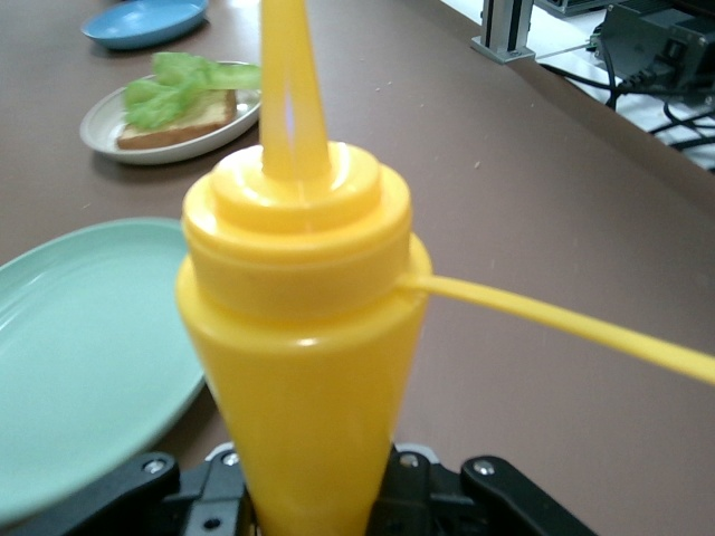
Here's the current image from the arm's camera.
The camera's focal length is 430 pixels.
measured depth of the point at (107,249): 12.5 in
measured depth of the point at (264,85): 2.5 in
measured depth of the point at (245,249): 2.5 in
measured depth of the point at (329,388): 2.8 in
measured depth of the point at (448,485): 4.2 in
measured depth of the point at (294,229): 2.5 in
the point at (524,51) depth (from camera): 19.2 in
